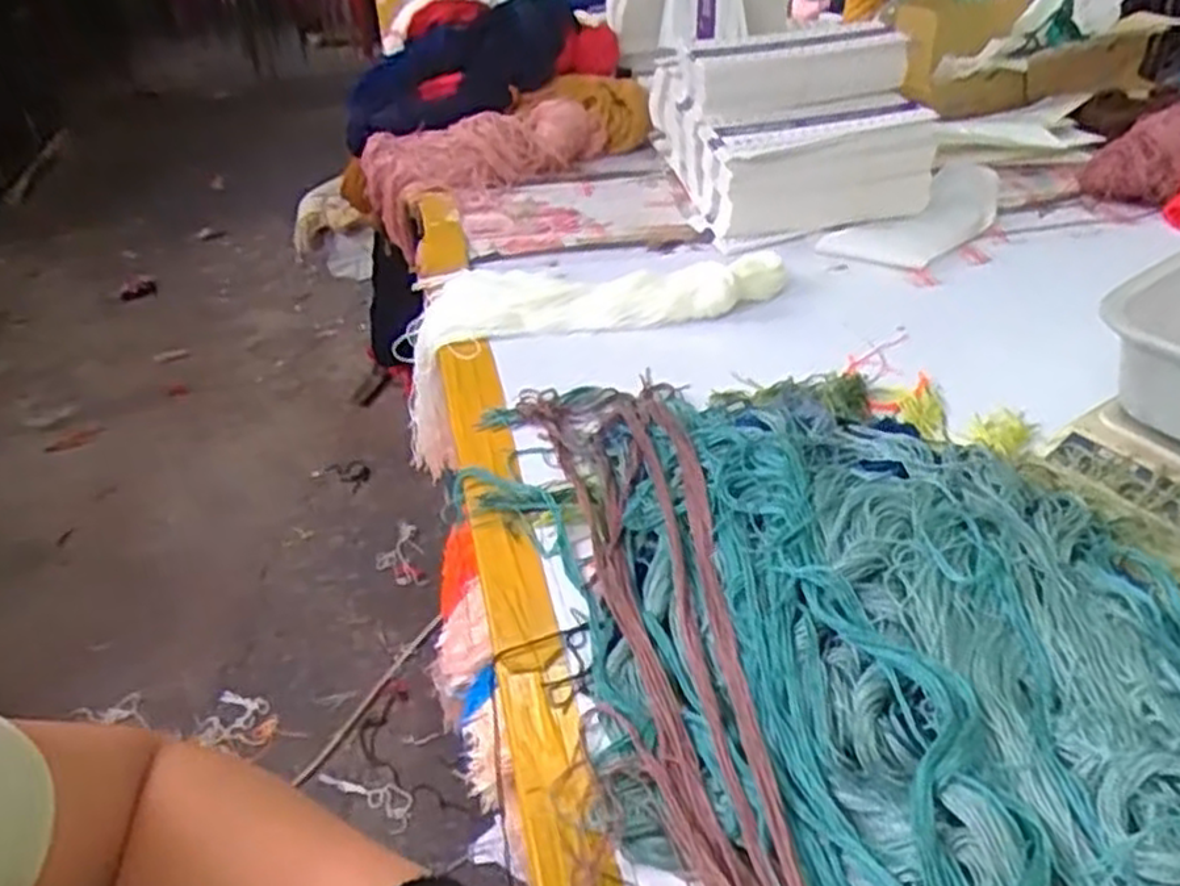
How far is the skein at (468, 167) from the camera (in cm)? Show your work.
Edges: (386, 236), (597, 113)
Physical span ≈ 28.6 cm
Apparent span = sqrt((597 - 386)^2 + (236 - 113)^2) = 244 px
Focal length ≈ 910 px
Distance = focal length * physical span / apparent span = 910 * 28.6 / 244 = 106.7 cm
